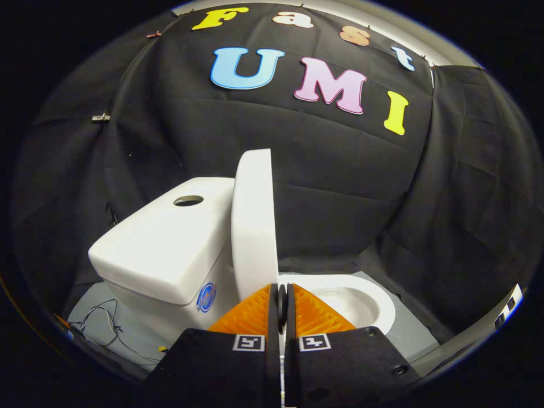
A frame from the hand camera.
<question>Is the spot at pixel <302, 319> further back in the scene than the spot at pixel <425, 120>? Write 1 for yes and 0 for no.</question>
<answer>0</answer>
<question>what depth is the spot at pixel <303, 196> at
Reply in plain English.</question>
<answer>The image puts the spot at pixel <303, 196> at a depth of 84.4 cm.</answer>
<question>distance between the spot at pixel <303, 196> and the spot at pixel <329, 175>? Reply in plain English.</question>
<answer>The distance from the spot at pixel <303, 196> to the spot at pixel <329, 175> is 16.7 cm.</answer>
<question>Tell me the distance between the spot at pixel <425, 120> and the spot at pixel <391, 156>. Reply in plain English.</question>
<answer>The estimated distance from the spot at pixel <391, 156> to the spot at pixel <425, 120> is 44.8 cm.</answer>
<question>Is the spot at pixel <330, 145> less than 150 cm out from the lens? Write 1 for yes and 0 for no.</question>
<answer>1</answer>
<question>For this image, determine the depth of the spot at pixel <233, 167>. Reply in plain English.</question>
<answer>The spot at pixel <233, 167> is at a depth of 75.2 cm.</answer>
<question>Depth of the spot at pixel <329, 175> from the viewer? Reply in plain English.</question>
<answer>From where the picture was taken, the spot at pixel <329, 175> is about 81.2 cm away.</answer>
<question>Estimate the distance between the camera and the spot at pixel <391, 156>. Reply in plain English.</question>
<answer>The estimated depth of the spot at pixel <391, 156> from the camera is 80.9 cm.</answer>
